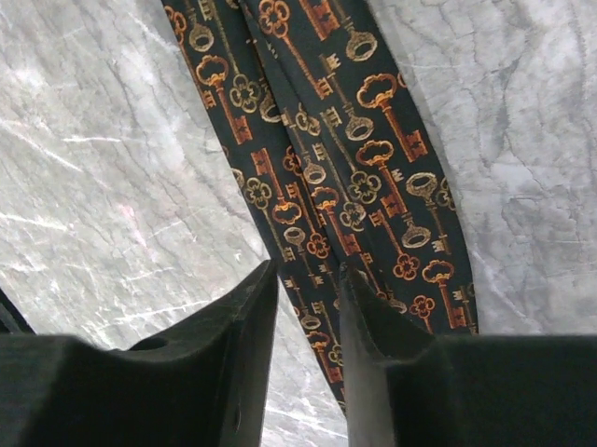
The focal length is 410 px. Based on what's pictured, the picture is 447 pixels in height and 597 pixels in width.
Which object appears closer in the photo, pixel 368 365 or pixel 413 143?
pixel 368 365

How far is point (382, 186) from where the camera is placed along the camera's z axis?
0.463ft

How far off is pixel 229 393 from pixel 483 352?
67mm

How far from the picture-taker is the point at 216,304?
0.10 m

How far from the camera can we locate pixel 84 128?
178 millimetres

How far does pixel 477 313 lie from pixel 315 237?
0.236 feet

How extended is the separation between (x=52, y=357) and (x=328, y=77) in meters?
0.12

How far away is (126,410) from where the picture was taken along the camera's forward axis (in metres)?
0.05

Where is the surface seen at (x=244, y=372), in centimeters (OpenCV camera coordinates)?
(-1.3, 3.7, 10.2)

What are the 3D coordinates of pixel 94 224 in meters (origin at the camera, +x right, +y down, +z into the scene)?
(-0.101, 0.001, 0.206)

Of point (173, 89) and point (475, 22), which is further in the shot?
point (173, 89)

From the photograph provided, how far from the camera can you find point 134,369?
45mm

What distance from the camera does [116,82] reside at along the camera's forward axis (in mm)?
162

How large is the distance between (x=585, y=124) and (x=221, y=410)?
0.13 m

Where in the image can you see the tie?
(357, 186)

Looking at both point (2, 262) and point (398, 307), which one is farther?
point (2, 262)

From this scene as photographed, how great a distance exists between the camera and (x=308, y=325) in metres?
0.18

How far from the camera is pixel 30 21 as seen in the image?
0.531ft
